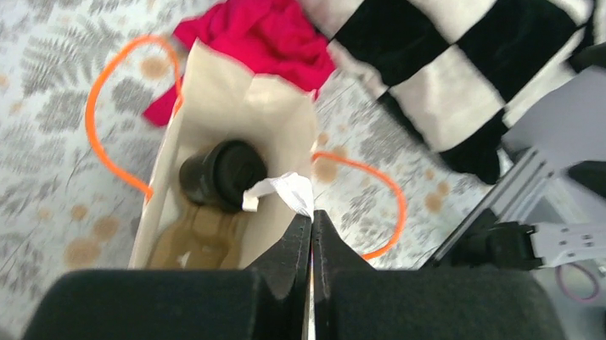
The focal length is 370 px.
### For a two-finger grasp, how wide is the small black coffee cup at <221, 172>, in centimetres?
Approximately 12 cm.

